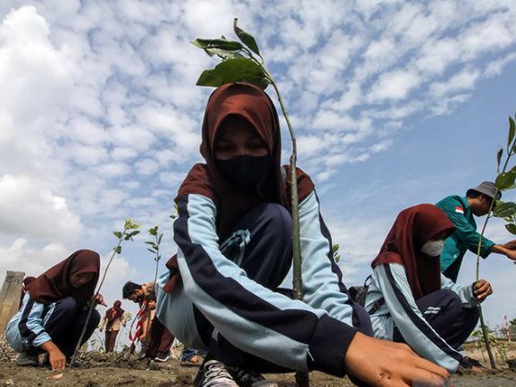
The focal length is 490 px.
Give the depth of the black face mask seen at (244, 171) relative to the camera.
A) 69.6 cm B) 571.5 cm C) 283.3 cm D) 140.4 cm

D

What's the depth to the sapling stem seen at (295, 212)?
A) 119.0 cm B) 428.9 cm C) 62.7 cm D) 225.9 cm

A

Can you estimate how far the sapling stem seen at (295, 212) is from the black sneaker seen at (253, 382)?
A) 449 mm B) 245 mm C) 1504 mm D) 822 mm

A

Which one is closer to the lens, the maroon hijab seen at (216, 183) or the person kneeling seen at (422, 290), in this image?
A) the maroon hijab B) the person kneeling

A

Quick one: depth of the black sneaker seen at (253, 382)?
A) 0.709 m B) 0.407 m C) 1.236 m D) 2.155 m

C

